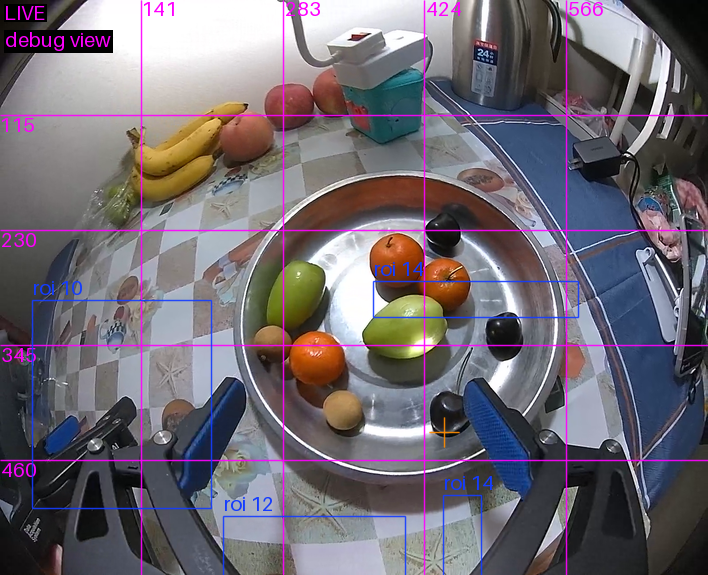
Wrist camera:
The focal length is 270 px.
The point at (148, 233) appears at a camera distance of 11.7 in.
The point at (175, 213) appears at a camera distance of 11.8 in.
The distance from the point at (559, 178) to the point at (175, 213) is 19.6 in.
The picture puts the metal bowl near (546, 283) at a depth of 6.2 in.
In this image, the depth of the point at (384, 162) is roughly 10.6 in.
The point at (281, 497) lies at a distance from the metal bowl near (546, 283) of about 9.8 in.
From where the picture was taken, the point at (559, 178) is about 9.1 in away.
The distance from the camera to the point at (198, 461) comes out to 2.5 in.
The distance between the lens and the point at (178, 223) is 11.3 in.
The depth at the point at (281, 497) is 6.2 in.
